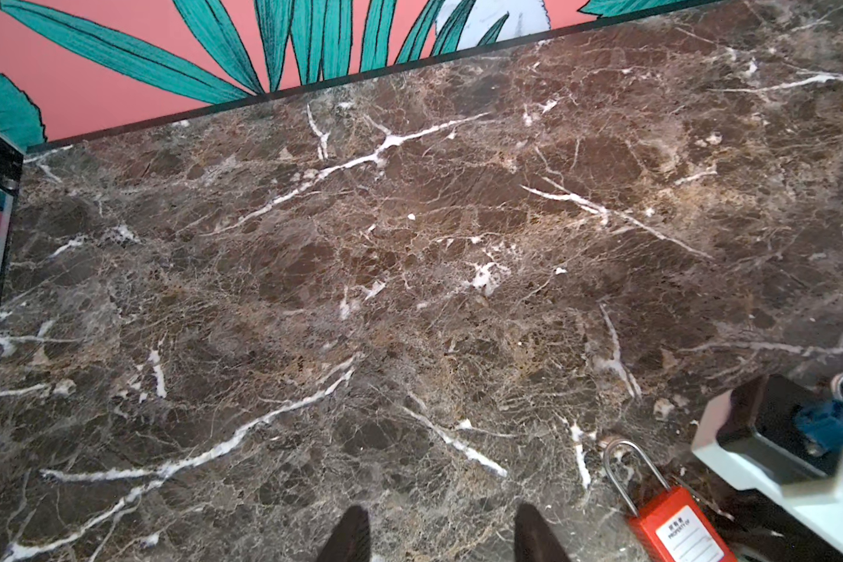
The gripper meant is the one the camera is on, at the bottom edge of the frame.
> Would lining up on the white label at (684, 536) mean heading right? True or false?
true
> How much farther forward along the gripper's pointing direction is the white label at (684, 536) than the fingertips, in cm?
That'd be 9.0 centimeters.
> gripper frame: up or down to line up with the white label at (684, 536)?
Go down.
